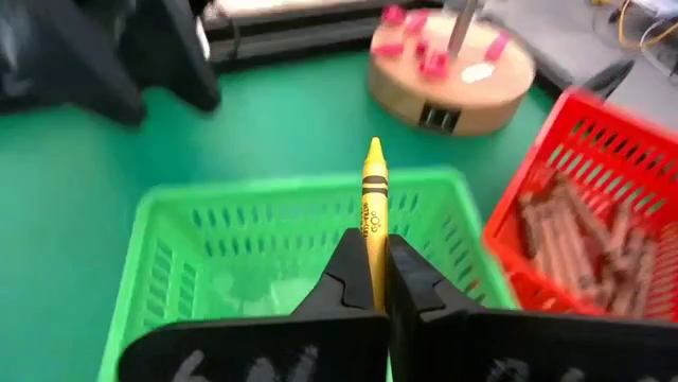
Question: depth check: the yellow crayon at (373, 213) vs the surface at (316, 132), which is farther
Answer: the surface at (316, 132)

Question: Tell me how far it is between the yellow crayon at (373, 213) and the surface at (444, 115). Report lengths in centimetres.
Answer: about 18.3 cm

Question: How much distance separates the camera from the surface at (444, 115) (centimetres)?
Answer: about 25.8 cm

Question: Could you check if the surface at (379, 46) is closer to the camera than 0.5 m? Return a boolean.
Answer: true

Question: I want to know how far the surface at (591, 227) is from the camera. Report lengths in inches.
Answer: about 8.6 in

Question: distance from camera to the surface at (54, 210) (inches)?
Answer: about 8.2 in

